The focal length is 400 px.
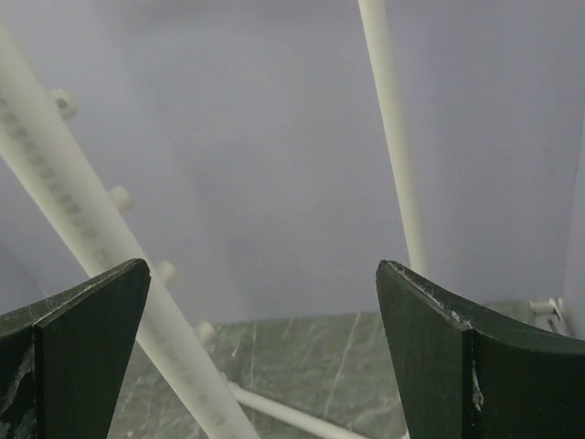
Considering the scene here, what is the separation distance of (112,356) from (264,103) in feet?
1.885

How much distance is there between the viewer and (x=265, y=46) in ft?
1.941

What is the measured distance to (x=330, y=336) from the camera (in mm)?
839

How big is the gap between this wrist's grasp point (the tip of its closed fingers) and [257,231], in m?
0.648

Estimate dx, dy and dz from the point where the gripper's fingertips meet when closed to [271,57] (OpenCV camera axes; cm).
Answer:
(-2.2, -26.5, 45.1)

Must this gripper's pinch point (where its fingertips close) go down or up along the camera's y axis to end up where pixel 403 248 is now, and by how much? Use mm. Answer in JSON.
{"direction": "down", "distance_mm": 37}

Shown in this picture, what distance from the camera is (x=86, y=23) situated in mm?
606

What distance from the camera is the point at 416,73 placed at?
583mm

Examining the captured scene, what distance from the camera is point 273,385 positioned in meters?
0.778

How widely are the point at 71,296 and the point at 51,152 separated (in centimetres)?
7.1

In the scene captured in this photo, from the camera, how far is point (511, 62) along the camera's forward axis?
1.825 feet

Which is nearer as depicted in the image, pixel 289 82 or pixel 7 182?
pixel 289 82

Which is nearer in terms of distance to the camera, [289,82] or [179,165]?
[289,82]

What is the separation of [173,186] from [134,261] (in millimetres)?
650

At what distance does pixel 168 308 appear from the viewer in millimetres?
200

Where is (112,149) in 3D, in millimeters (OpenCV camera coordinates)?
(-339, -132, 731)

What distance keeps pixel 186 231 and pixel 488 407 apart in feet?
2.600

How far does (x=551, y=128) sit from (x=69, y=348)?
0.689 metres

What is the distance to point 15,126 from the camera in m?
0.137

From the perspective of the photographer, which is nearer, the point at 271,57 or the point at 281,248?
the point at 271,57

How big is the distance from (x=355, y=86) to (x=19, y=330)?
59.3 cm

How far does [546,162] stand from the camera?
2.065ft

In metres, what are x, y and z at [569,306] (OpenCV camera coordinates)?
(0.508, 0.160, 0.741)

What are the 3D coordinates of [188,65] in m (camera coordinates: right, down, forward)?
(-0.166, -0.245, 0.623)

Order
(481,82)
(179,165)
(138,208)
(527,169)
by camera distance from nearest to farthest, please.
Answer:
(481,82)
(527,169)
(179,165)
(138,208)

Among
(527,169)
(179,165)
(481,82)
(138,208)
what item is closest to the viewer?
(481,82)

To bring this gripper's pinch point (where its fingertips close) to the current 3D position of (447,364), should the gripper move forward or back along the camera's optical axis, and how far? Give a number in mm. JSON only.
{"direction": "back", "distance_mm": 59}
